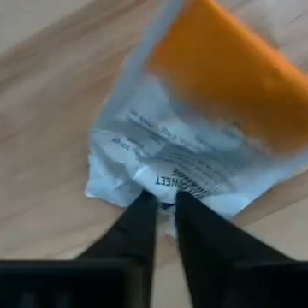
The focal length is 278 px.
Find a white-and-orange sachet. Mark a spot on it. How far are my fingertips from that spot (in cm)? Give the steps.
Where the fingertips would meet: at (169, 204), depth ≈ 11.0 cm
White-and-orange sachet: at (211, 128), depth ≈ 8.3 cm
Forward = object depth - fingertip depth = 8.3 - 11.0 = -2.7 cm
Right of the fingertips ≈ 1.0 cm
Down from the fingertips ≈ -2.7 cm
Straight-line distance = sqrt(forward^2 + right^2 + down^2) = sqrt((-2.7)^2 + 1.0^2 + (-2.7)^2) = 3.9 cm
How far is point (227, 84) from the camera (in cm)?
7.8
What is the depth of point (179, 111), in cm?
8.2
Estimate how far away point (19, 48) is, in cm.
7.5
